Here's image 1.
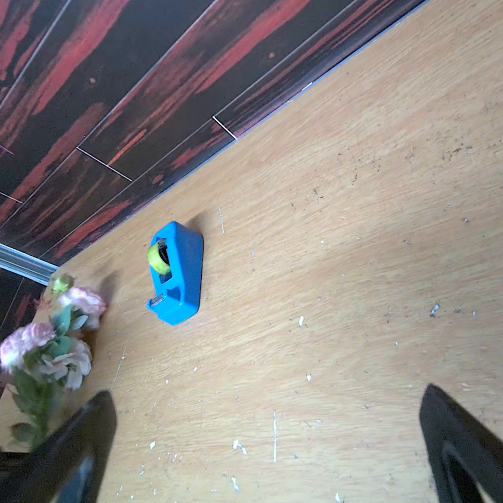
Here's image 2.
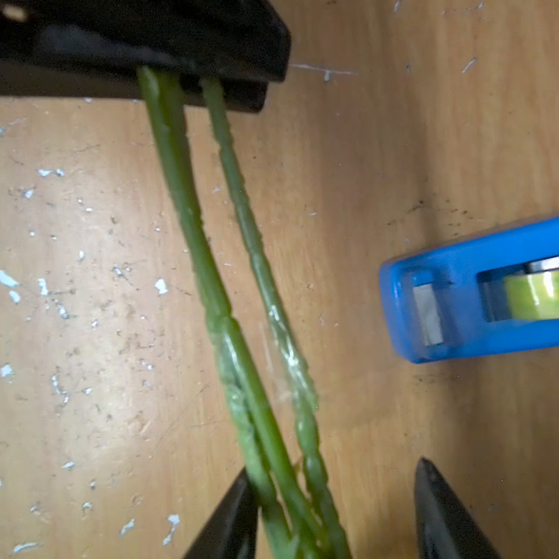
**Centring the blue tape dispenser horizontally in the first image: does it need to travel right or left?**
right

